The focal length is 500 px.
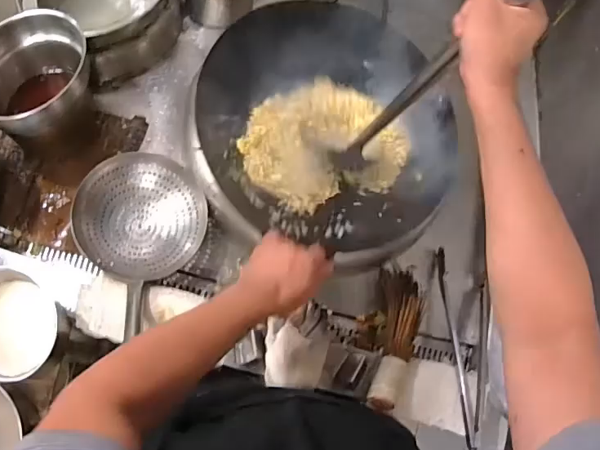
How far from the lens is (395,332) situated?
811 mm

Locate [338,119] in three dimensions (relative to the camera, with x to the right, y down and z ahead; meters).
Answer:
(0.068, -0.181, 0.847)

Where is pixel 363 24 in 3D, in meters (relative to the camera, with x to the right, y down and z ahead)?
(0.114, -0.345, 0.816)

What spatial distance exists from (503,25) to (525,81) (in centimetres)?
75.3

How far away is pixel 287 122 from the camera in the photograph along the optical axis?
0.83 meters

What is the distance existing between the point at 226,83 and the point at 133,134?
12.40 inches

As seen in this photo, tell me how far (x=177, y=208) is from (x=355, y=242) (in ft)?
1.05

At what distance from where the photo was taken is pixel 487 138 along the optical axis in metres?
0.43

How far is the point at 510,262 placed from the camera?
41.1 cm

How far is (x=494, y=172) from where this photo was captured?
1.394ft

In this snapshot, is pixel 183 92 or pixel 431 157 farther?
pixel 183 92

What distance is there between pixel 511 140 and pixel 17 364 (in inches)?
27.62

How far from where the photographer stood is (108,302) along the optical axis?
2.498 ft

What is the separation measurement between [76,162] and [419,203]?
63.2 centimetres

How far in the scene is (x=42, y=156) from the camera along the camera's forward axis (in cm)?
84.0

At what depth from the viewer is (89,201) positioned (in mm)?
803

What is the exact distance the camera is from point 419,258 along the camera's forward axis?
37.82 inches

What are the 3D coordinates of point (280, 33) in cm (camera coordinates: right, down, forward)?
(-2.9, -31.5, 78.1)

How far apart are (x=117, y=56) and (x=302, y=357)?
2.196 feet
